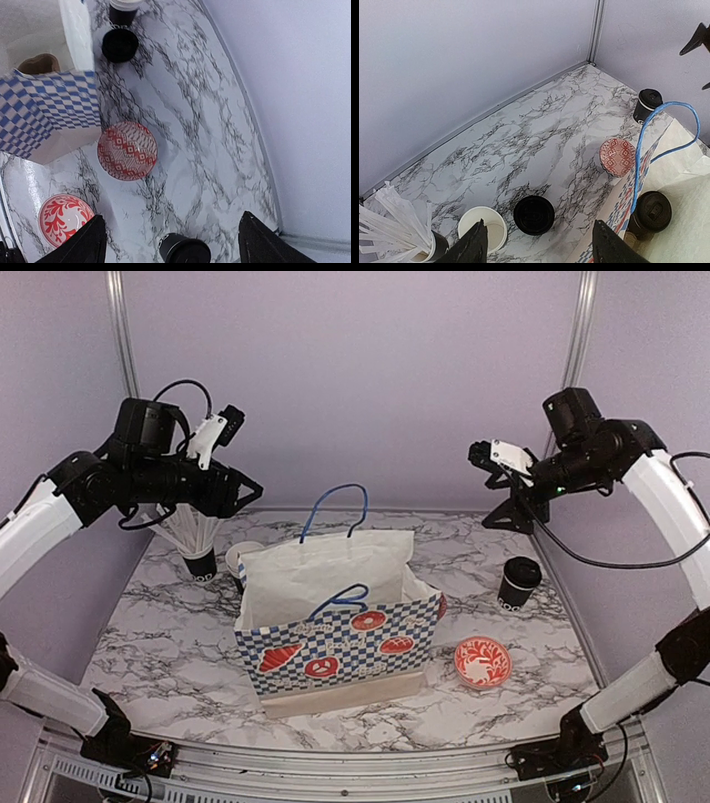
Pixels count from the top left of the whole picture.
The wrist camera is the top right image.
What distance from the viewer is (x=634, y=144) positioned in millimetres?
543

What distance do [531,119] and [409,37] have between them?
1.435ft

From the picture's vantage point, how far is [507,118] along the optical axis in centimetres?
61.3

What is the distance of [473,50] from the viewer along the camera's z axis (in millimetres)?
459

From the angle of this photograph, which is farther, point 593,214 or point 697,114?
point 697,114

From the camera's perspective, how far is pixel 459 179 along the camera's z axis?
1.561 ft

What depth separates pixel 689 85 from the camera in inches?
21.73

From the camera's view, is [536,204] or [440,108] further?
[440,108]

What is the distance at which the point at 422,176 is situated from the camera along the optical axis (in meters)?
0.48

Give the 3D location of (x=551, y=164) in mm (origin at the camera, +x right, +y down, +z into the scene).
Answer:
(38, 82, 505)

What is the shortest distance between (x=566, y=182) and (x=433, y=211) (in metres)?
0.37

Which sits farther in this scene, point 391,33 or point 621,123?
point 621,123

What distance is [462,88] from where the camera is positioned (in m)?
0.52

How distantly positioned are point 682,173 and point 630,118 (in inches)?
15.53

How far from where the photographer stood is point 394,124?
1.360ft

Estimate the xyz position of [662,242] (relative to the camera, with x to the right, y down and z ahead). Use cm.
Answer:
(25.3, 21.8, 27.5)

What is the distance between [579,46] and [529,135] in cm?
50.0
